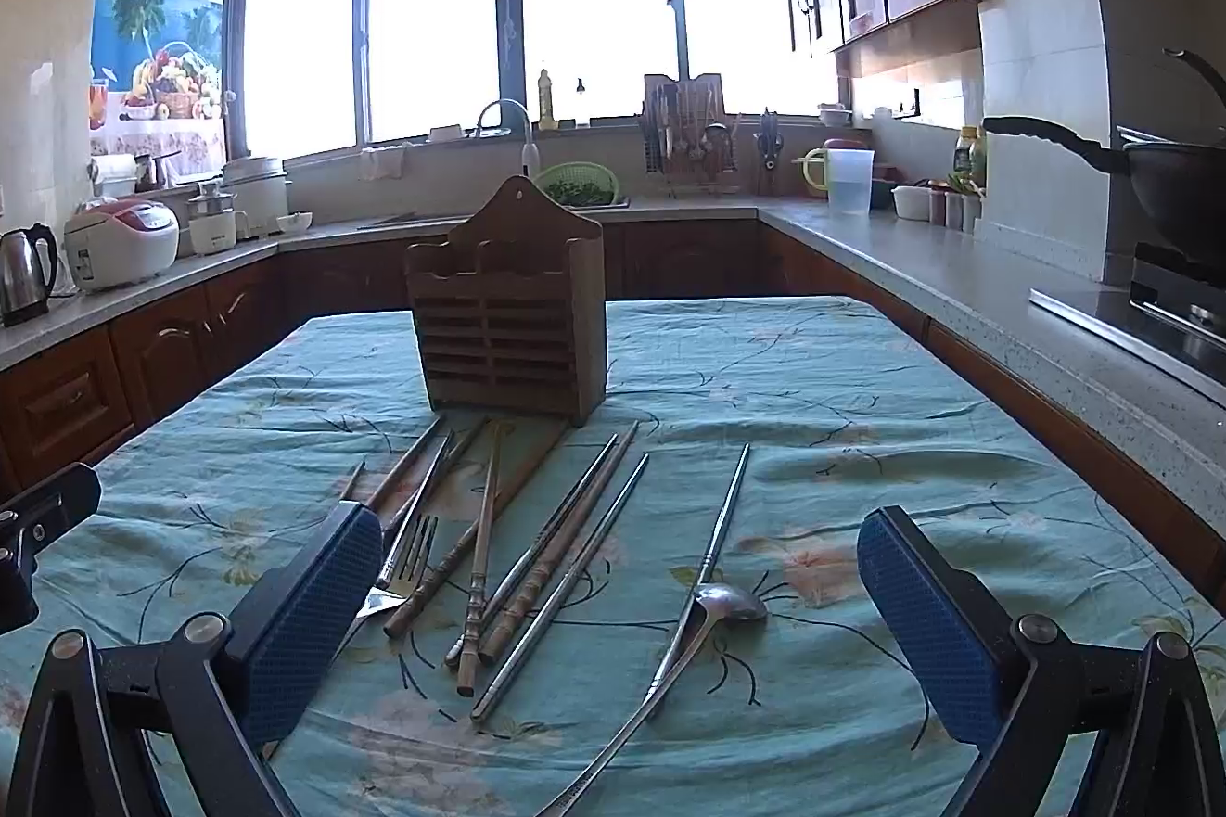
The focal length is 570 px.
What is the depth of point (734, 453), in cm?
37.1
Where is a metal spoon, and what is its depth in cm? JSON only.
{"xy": [725, 603], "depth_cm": 23.0}
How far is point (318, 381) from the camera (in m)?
0.530
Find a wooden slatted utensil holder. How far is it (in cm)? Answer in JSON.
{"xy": [509, 297], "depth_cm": 41.1}
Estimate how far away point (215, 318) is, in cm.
122.1
